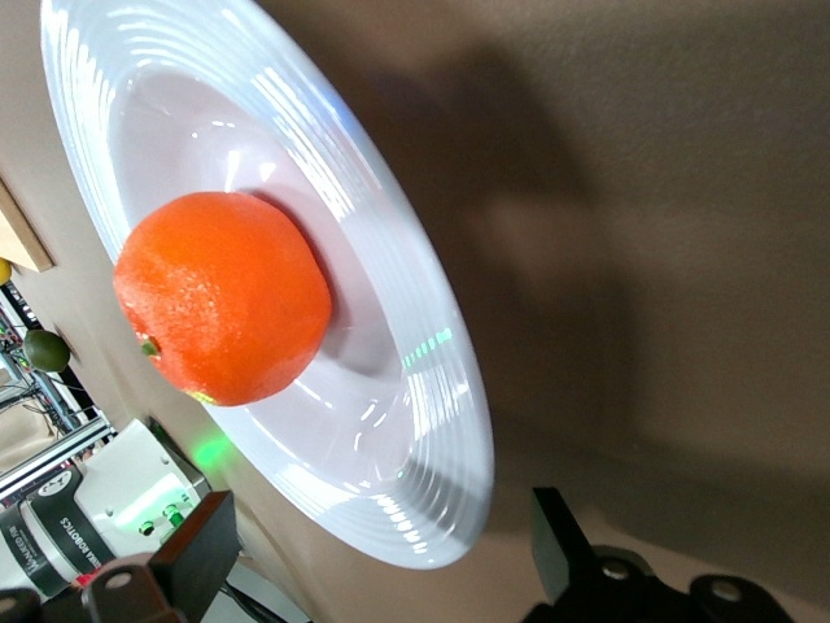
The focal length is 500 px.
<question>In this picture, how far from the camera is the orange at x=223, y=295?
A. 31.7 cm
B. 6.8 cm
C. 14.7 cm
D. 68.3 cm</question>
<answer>C</answer>
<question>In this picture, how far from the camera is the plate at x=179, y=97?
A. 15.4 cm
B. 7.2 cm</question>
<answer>A</answer>
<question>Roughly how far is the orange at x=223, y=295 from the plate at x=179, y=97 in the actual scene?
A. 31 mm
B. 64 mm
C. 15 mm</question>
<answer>B</answer>
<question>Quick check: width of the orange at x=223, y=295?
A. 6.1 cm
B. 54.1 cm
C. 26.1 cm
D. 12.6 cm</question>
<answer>A</answer>
